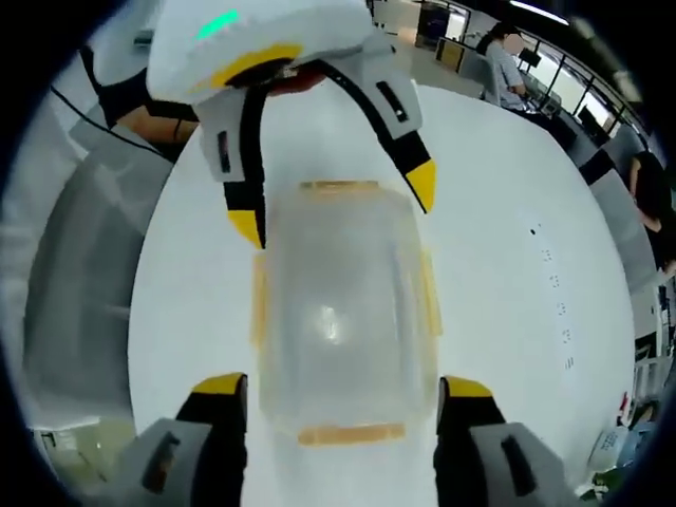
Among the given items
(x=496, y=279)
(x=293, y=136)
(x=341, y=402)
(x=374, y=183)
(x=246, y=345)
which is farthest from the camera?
(x=293, y=136)

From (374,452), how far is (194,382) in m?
0.186

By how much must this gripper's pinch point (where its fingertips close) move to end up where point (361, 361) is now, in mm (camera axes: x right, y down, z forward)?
(8, 24, 50)

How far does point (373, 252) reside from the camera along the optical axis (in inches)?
8.66

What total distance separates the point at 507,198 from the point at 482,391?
0.320 metres

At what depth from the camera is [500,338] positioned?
184mm

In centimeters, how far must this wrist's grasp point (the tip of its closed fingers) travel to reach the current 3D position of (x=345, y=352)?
5.7

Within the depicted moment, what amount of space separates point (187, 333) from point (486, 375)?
313mm

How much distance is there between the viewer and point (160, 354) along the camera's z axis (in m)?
0.176

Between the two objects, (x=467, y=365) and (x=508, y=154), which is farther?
(x=508, y=154)

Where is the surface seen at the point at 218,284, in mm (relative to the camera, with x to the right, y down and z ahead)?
(-127, 16, 209)

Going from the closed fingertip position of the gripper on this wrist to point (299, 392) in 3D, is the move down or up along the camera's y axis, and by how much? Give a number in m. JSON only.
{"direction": "down", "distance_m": 0.049}

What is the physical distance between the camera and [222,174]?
11.5cm

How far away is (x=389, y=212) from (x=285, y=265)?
0.127 metres

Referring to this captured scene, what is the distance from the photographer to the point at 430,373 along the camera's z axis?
175 mm

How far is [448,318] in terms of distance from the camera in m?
0.195

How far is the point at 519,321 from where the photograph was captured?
19.0 cm

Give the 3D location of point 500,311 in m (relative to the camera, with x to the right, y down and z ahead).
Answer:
(0.178, 0.046, 0.195)

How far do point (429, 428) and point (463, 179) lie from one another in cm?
31.6

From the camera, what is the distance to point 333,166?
0.269 meters

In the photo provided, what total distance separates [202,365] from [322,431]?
13.2 cm

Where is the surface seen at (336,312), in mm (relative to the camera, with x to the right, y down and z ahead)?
(-2, 38, 195)

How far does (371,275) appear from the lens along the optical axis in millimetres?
210

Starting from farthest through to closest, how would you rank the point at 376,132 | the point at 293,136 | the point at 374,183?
1. the point at 293,136
2. the point at 374,183
3. the point at 376,132

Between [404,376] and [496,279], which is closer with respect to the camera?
[404,376]

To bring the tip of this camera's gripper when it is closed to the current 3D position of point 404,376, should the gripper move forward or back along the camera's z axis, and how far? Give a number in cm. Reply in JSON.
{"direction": "forward", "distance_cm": 4.4}

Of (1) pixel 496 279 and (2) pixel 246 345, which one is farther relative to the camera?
(1) pixel 496 279
